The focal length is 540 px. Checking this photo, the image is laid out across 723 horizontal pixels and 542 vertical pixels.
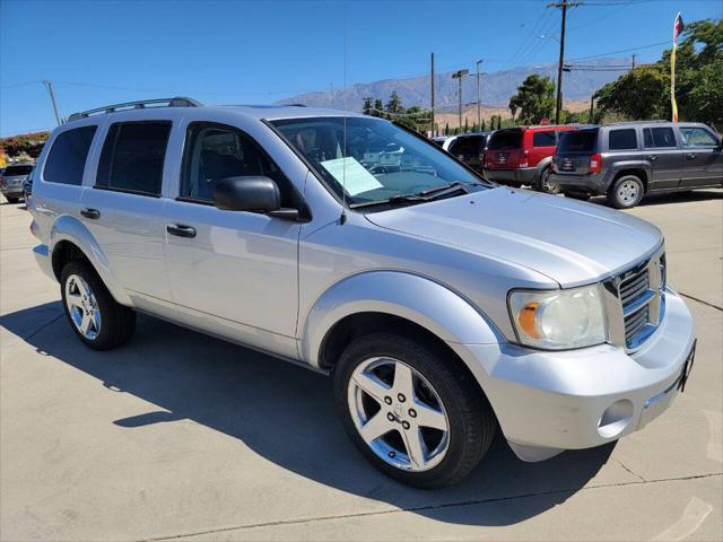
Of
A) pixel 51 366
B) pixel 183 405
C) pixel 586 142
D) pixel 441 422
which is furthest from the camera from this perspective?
pixel 586 142

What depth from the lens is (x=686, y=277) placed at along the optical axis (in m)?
5.89

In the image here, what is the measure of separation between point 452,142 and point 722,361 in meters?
14.9

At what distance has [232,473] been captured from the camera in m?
2.78

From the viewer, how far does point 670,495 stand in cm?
249

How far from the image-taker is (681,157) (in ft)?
37.6

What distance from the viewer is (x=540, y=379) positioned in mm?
2027

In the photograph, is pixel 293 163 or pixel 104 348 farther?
pixel 104 348

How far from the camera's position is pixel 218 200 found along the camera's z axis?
8.64 ft

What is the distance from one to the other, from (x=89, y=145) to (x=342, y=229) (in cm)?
265

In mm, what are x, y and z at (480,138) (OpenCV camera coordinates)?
(3730, -4155, 16859)

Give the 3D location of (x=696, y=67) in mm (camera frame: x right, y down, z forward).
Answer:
(25631, -15603, 41219)

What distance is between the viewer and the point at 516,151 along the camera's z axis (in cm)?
1356

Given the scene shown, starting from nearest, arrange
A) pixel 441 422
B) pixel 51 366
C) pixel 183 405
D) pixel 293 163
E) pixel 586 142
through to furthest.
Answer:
pixel 441 422, pixel 293 163, pixel 183 405, pixel 51 366, pixel 586 142

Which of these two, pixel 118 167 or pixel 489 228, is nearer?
pixel 489 228

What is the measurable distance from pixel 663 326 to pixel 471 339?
3.61 feet

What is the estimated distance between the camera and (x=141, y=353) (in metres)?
4.38

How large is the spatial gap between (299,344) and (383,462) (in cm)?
73

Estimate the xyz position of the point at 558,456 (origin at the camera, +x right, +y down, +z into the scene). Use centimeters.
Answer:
(103, 97, 282)

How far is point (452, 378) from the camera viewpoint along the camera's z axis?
2.25 m

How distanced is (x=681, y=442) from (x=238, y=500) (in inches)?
91.8

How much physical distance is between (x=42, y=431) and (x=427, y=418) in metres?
2.44

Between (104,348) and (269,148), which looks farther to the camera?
(104,348)
